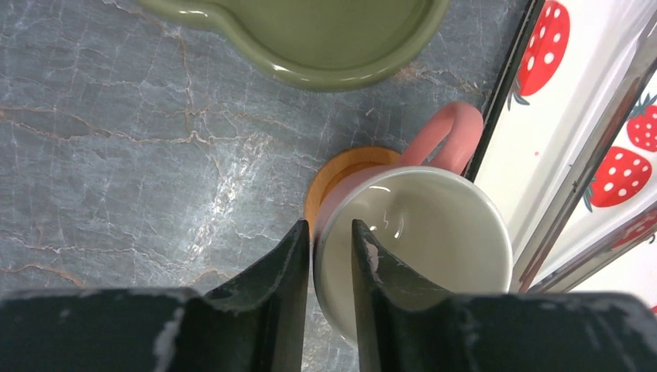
Which way, right or left, is the correct direction to pan the camera to centre the pink mug? Answer: right
Which of the gripper's sides, right or left, faces away from the pink mug from the wrist camera's view? Answer: left
